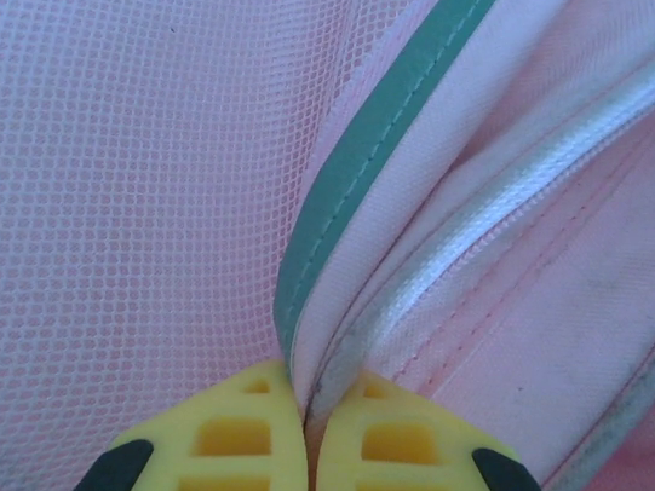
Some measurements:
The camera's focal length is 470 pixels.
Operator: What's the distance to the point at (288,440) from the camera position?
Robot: Somewhere near 2.5 inches.
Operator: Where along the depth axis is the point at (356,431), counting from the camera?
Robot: Depth: 2.7 inches.
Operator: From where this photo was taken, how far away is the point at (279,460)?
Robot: 2.4 inches or so.
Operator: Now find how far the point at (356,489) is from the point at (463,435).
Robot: Straight line: 0.8 inches.
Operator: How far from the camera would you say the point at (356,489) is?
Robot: Around 2.2 inches.
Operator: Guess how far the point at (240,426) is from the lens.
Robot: 2.8 inches.
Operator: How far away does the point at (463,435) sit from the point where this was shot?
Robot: It's about 2.6 inches away.
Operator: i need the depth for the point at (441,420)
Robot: The depth is 2.8 inches.
